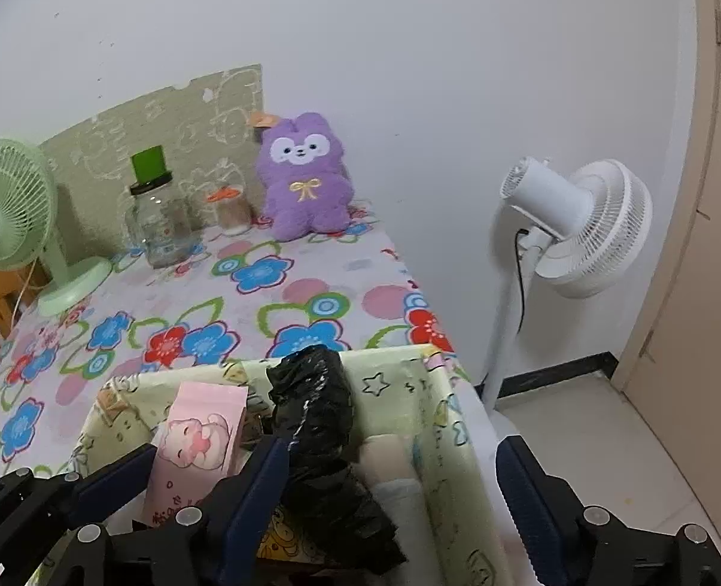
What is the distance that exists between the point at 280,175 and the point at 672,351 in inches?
45.25

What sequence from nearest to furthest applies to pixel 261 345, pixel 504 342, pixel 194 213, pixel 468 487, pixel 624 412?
1. pixel 468 487
2. pixel 261 345
3. pixel 194 213
4. pixel 504 342
5. pixel 624 412

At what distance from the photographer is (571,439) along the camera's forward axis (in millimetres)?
963

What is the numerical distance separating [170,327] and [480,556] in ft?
1.295

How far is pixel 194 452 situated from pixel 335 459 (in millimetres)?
61

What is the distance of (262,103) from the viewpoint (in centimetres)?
56.4

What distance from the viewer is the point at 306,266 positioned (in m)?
0.469

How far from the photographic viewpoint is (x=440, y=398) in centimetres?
15.4

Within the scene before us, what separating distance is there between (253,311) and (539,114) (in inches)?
26.33

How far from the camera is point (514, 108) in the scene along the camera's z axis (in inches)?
24.79

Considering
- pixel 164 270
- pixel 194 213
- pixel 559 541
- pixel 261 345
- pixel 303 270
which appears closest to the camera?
pixel 559 541

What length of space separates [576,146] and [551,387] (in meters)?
0.844

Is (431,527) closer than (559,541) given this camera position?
No

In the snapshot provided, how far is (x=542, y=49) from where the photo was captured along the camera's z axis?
0.560 meters

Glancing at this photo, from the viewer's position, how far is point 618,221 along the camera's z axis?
46.8cm

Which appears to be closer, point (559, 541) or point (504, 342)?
point (559, 541)

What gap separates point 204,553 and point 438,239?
75.2 cm

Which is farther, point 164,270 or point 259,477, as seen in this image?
point 164,270

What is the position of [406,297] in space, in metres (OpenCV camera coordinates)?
(0.049, 0.005, 0.393)

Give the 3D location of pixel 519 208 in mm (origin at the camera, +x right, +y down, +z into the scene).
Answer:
(271, -156, 591)

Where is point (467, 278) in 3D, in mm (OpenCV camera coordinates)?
(246, -37, 830)

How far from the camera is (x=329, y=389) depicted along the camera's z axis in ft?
0.471

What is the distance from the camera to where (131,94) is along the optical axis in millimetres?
491
